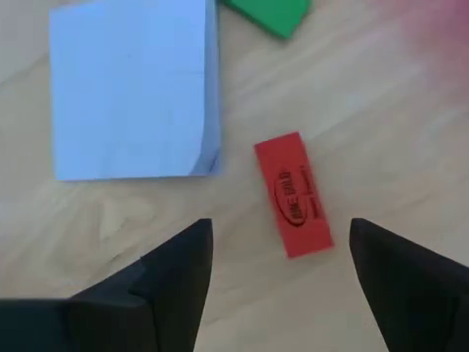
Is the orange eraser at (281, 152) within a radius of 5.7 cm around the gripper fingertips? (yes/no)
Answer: yes
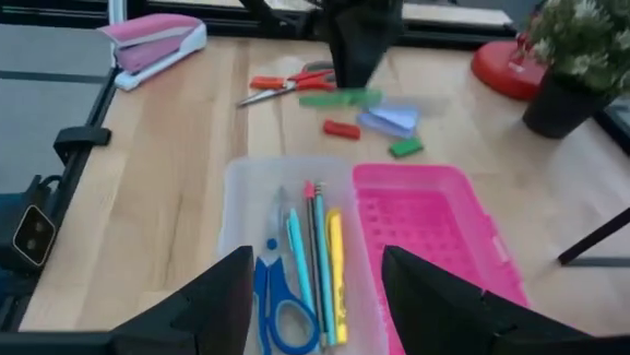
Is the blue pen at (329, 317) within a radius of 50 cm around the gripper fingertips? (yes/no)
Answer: yes
